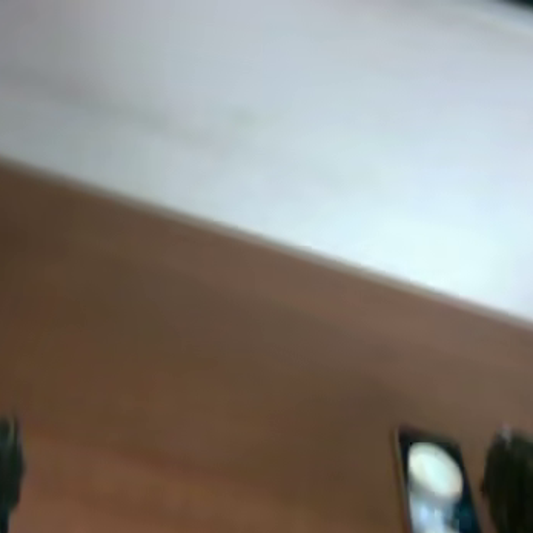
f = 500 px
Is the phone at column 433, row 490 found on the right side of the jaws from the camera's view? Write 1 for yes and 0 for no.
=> 1
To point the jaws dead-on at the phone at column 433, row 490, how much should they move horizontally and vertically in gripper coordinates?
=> right by 158 mm and down by 307 mm
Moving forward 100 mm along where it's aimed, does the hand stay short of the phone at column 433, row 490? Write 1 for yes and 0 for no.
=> 1
